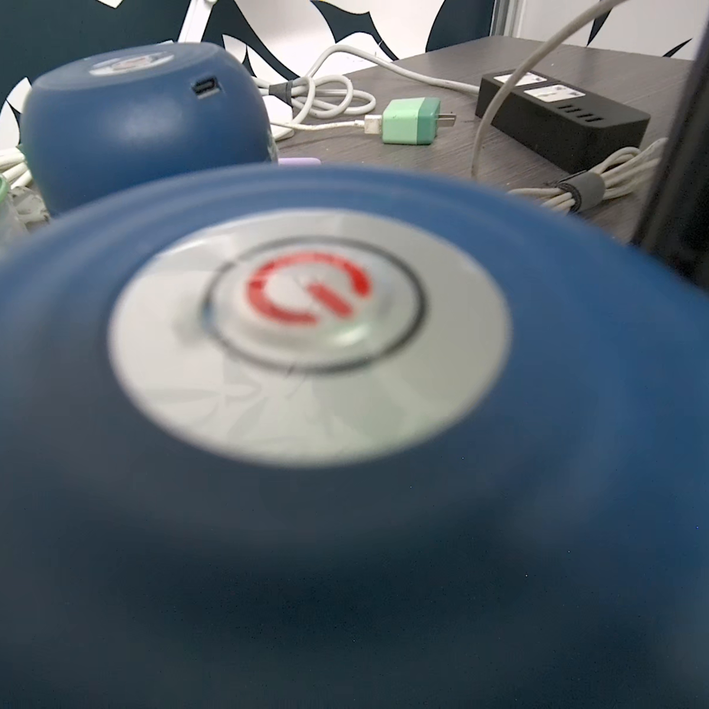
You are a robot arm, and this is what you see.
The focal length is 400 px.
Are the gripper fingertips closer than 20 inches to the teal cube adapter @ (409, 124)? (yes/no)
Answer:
Yes.
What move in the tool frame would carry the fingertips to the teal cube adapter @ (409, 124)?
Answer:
Right: 3.5 inches, up: 3.5 inches, forward: 12.9 inches.
